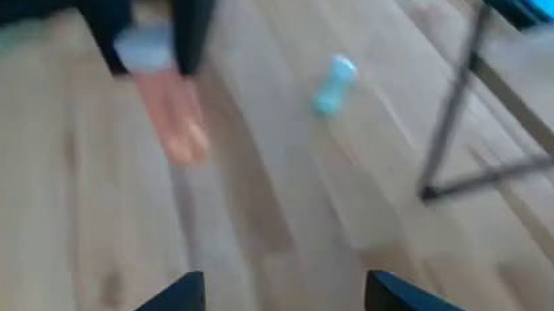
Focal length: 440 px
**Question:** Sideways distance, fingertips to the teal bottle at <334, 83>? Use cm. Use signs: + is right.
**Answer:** 7.2

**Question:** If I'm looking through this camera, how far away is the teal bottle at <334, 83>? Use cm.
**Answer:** 43.7

